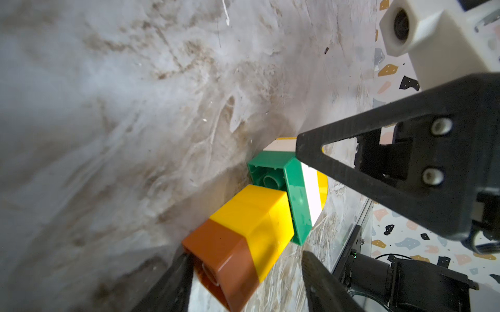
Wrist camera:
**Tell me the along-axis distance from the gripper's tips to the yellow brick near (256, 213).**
13 millimetres ahead.

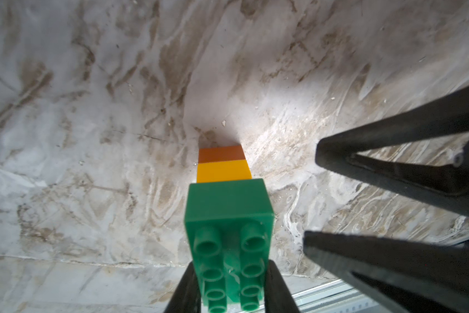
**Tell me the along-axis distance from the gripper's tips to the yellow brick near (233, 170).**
36 millimetres ahead.

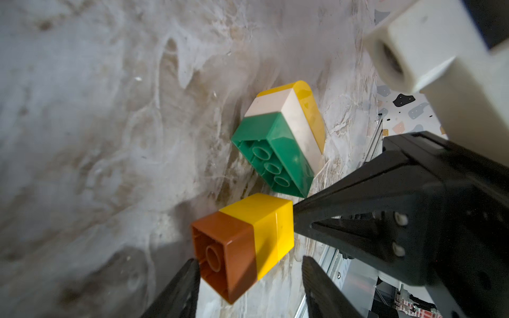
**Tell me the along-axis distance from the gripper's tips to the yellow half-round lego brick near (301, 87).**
70 millimetres ahead.

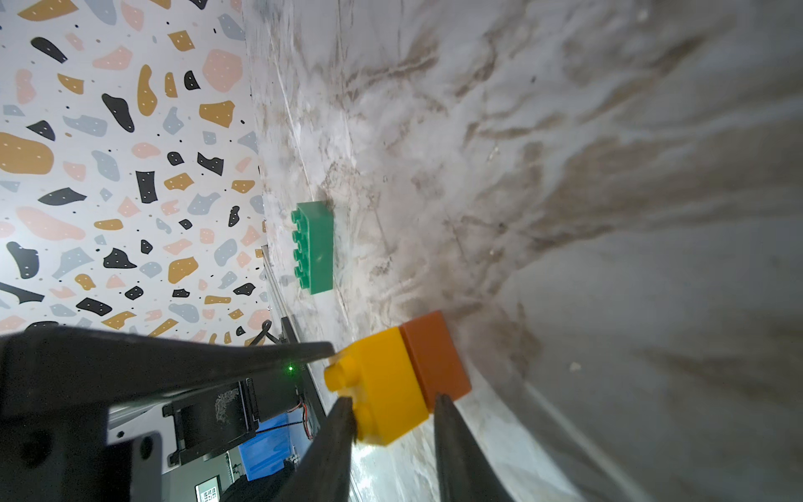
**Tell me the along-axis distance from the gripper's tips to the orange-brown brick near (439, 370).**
13 millimetres ahead.

